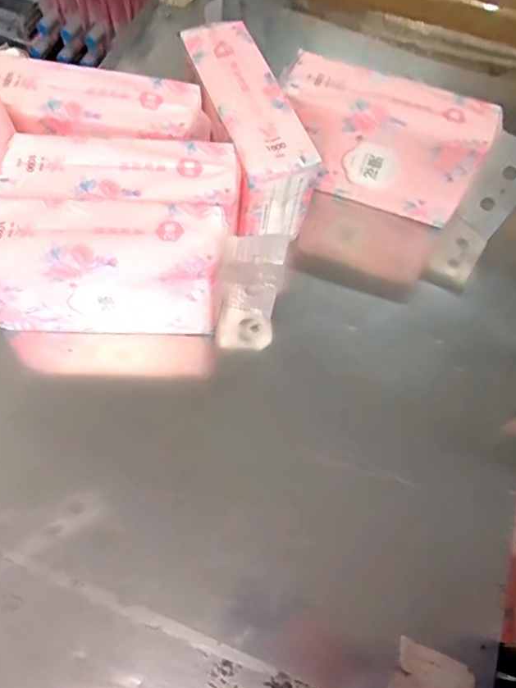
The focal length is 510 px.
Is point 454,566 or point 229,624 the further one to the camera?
point 454,566

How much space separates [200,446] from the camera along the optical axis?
567 millimetres

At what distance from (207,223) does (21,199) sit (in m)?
0.19

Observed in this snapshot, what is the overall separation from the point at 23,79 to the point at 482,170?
55.1 centimetres

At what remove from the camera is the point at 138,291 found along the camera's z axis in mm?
521

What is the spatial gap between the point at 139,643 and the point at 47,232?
1.300 ft

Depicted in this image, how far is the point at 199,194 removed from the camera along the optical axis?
54.3 centimetres

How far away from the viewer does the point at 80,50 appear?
62.73 inches

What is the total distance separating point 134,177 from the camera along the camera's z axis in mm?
541

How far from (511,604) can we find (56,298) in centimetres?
66.4

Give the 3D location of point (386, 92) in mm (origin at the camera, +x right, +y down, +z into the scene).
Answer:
(154, -302, 639)

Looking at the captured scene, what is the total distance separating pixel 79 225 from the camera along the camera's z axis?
49.4cm

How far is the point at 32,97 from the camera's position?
57.7 cm

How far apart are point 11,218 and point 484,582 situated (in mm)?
591

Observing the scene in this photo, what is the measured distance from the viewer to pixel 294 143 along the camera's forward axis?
57.4 cm

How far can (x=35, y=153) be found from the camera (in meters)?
0.54

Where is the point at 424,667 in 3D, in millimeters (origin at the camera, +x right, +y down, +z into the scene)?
(151, 295, 453)

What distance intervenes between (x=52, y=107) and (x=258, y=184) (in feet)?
0.82

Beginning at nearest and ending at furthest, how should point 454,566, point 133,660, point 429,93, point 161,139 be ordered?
1. point 133,660
2. point 454,566
3. point 161,139
4. point 429,93

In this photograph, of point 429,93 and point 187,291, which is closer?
point 187,291

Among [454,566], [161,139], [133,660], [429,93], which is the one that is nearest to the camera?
[133,660]

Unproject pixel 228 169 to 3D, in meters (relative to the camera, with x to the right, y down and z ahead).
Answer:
(-0.032, -0.185, 0.551)
